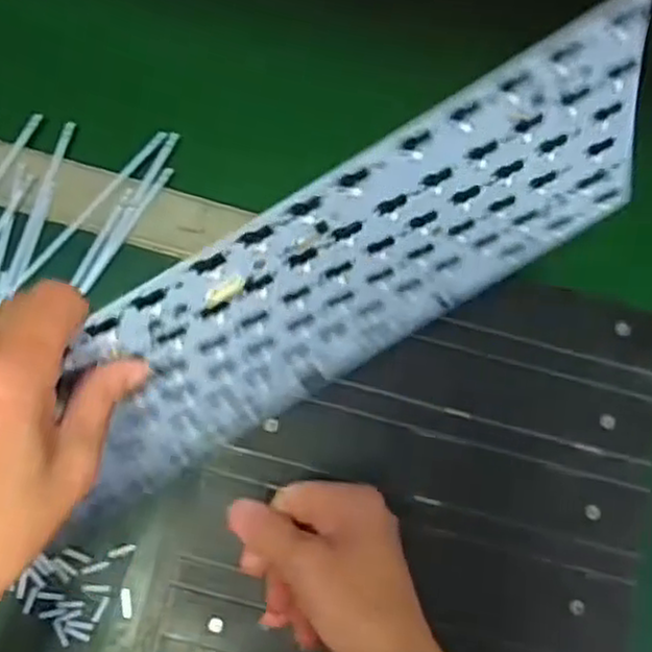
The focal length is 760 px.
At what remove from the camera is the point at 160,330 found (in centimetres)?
27.5

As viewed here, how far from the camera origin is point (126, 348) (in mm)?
273

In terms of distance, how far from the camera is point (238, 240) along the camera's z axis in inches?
10.17

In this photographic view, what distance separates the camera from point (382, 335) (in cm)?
34.7

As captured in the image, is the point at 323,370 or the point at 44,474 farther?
the point at 323,370

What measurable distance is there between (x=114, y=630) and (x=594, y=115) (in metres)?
0.349

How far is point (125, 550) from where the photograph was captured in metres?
0.418

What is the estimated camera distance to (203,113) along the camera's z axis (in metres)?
0.746

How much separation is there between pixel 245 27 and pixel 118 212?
14.60 inches

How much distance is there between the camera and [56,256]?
46.2 centimetres

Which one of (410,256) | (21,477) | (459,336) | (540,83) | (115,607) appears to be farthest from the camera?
(459,336)

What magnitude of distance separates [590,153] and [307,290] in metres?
0.129

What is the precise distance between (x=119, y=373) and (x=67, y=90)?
0.476m

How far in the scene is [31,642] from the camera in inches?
15.89

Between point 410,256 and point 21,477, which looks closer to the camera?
point 21,477

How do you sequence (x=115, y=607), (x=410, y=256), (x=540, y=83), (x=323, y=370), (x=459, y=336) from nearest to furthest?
1. (x=540, y=83)
2. (x=410, y=256)
3. (x=323, y=370)
4. (x=115, y=607)
5. (x=459, y=336)

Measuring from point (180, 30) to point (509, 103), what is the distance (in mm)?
546

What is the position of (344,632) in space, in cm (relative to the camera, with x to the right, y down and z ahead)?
(0.7, 11.5, 28.3)

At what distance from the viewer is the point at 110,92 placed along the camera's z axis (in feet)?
2.266

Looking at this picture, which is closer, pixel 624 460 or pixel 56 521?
pixel 56 521

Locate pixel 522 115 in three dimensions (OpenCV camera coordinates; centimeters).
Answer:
(7.0, -7.5, 27.3)

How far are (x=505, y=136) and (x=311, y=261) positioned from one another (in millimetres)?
83

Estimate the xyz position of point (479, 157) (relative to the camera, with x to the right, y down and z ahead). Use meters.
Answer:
(0.056, -0.062, 0.280)
